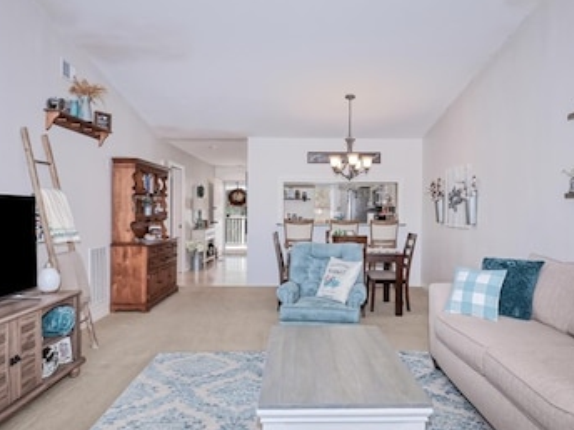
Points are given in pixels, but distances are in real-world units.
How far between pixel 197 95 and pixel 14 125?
288 cm

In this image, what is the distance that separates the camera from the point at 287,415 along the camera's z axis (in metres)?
1.98

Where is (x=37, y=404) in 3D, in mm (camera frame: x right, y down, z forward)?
(-1572, 1203, 3148)

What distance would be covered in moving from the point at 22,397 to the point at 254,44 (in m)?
3.82

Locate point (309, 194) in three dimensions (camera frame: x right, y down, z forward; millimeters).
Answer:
(439, -380, 9224)

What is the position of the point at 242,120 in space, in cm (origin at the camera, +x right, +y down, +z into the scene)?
(-65, -140, 748)

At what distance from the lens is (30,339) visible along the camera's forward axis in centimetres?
308

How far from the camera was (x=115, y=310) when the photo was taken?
610 cm

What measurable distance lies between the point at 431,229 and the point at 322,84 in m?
2.98

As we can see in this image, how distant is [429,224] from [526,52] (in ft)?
11.9

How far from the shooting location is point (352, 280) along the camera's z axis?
4535mm

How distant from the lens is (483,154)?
17.8 feet

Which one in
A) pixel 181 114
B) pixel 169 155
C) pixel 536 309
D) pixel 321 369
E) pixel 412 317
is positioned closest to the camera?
pixel 321 369

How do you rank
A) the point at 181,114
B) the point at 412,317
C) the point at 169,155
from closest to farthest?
the point at 412,317 → the point at 181,114 → the point at 169,155

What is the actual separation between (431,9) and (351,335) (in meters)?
3.07

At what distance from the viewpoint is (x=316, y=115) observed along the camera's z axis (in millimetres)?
7185

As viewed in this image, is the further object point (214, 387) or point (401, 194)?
point (401, 194)

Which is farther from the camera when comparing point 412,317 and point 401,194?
point 401,194

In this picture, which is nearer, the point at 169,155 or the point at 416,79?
the point at 416,79

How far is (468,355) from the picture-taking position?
2862 millimetres

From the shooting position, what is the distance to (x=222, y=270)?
34.1 ft

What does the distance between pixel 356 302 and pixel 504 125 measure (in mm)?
2383

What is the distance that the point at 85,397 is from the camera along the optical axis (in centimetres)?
325
